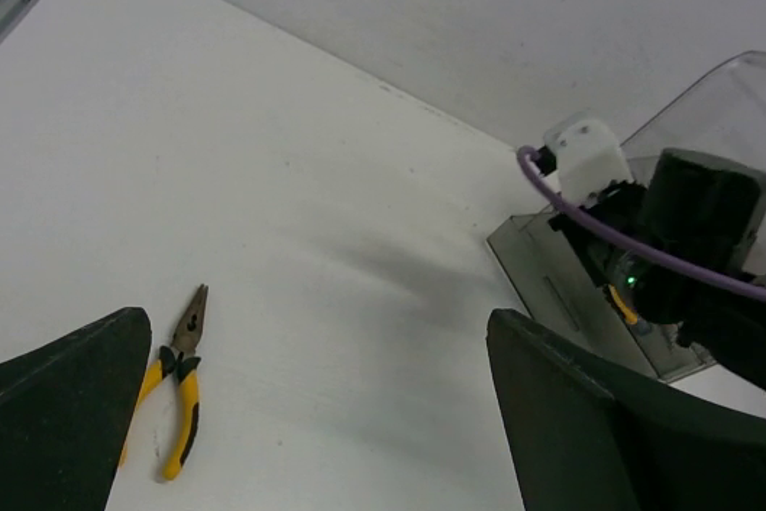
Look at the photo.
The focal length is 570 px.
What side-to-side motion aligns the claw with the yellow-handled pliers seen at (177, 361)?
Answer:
121mm left
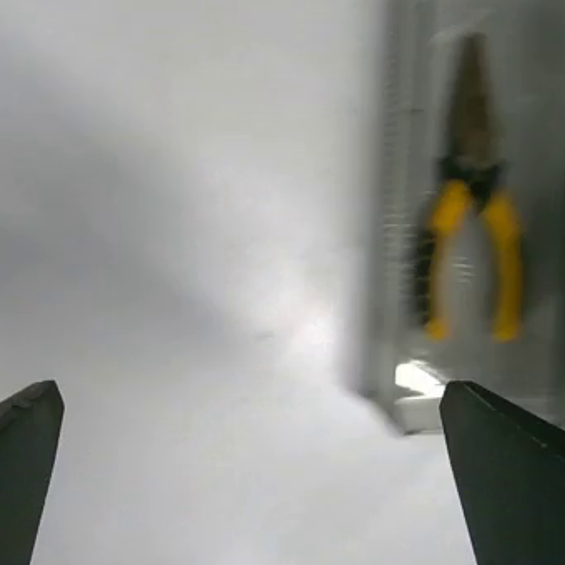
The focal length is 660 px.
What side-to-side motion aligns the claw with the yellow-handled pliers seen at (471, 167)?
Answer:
121mm right
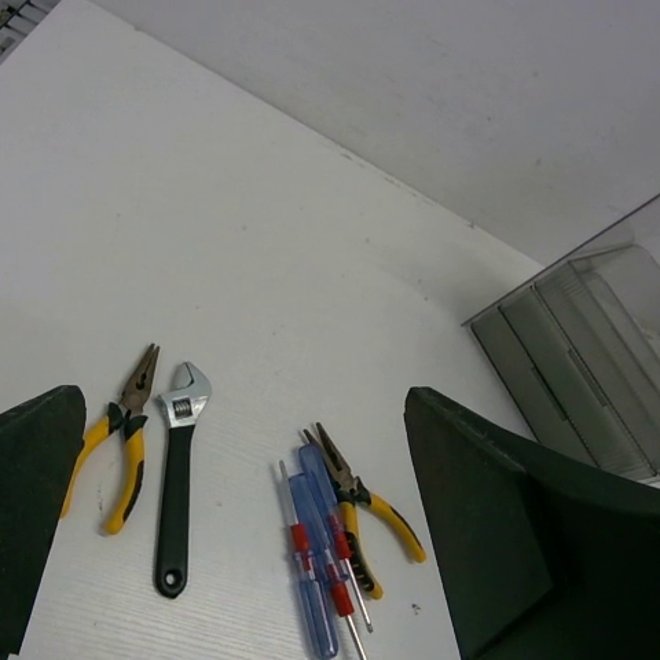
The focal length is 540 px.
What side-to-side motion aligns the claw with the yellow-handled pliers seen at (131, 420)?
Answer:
101mm left
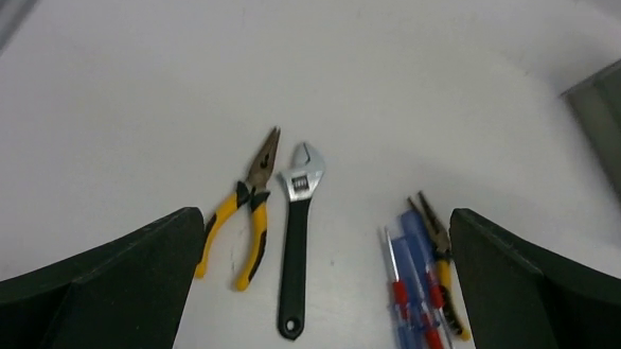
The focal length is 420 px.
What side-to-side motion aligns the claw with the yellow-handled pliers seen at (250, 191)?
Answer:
81mm left
